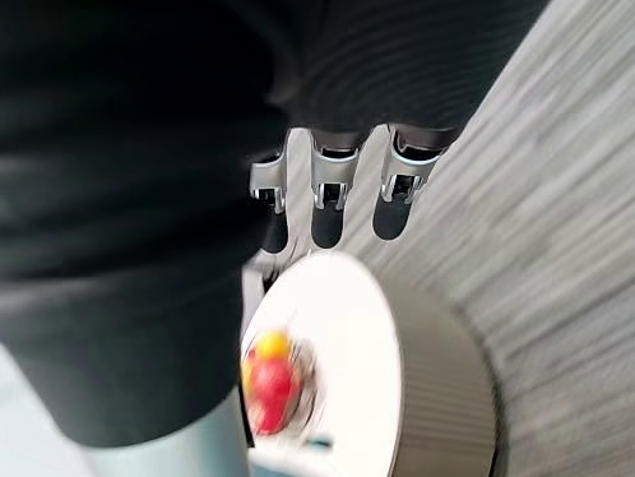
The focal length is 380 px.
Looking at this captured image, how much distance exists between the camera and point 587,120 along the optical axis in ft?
2.35

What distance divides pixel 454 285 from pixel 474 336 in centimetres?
12.2

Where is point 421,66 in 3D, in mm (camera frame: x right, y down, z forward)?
(19, -31, 74)

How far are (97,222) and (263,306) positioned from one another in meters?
0.96

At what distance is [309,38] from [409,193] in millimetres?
118

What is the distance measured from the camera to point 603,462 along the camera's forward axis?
526mm

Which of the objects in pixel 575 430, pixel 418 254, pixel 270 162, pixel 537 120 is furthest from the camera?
pixel 418 254

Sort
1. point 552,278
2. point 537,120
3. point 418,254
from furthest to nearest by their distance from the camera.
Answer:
1. point 418,254
2. point 537,120
3. point 552,278

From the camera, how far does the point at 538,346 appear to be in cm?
65.3

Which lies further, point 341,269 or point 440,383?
point 341,269

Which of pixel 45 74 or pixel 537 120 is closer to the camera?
pixel 45 74

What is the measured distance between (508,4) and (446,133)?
51mm

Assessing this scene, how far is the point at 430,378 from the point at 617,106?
0.54 meters

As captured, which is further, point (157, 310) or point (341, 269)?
point (341, 269)

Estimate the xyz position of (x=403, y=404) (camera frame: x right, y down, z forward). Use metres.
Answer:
(0.121, 0.235, 0.529)

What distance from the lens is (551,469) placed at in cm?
57.5

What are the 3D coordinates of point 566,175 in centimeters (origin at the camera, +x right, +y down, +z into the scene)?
(43.7, -10.8, 71.4)

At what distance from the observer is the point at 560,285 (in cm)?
65.9

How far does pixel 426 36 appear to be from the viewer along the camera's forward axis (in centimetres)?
6.7

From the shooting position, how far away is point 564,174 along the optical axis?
71.7cm

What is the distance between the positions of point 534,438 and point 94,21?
0.76 meters

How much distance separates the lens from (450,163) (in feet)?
3.16

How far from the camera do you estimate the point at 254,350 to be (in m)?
0.71
